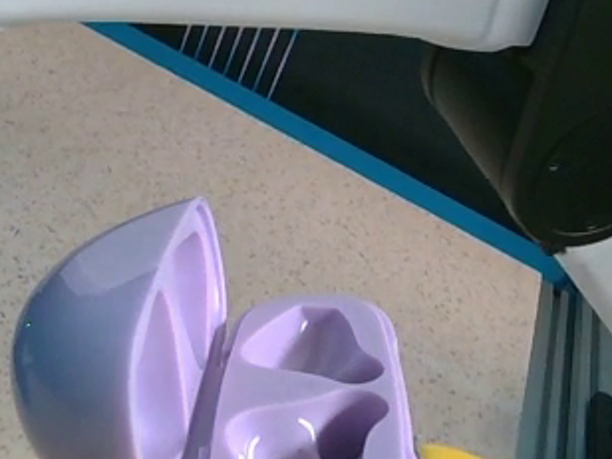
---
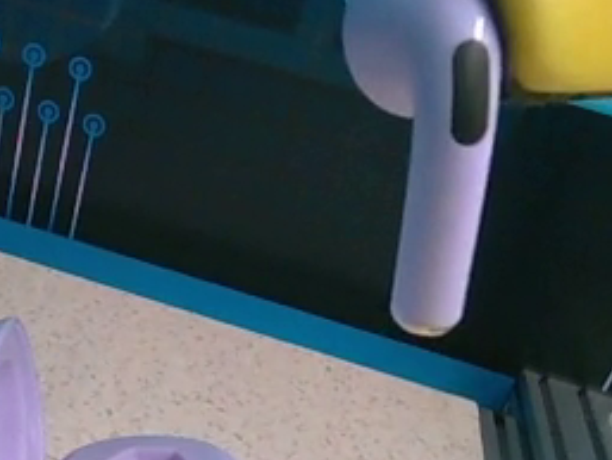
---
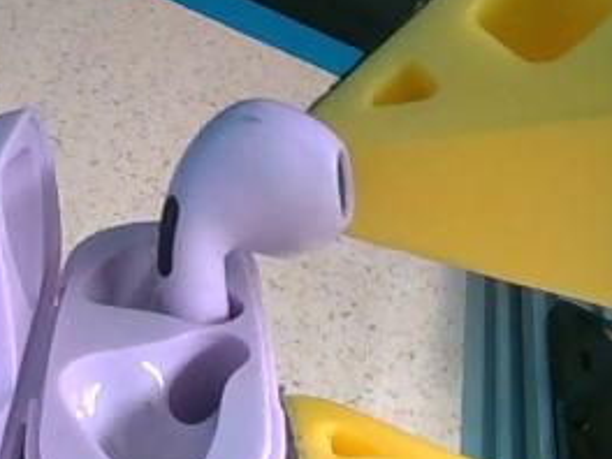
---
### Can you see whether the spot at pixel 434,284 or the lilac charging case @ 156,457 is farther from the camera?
the spot at pixel 434,284

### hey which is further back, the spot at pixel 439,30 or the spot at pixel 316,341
the spot at pixel 316,341

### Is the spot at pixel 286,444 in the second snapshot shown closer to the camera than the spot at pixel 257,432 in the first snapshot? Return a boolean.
false

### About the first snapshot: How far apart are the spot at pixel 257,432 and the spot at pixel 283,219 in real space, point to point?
roughly 22.1 in

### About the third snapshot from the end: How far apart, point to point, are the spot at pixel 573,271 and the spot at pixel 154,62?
roughly 23.0 in

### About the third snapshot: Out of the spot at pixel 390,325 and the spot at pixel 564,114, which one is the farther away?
the spot at pixel 390,325

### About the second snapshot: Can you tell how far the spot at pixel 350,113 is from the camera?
roughly 26.9 in

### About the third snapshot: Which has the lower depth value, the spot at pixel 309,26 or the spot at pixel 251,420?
the spot at pixel 251,420

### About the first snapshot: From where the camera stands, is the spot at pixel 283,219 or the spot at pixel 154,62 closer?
the spot at pixel 283,219

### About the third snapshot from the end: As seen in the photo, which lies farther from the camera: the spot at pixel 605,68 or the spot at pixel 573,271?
the spot at pixel 573,271

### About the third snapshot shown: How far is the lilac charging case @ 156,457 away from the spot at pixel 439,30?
roughly 1.8 in

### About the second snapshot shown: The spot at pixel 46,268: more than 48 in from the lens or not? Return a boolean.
false

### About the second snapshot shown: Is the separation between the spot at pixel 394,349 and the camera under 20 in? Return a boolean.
false

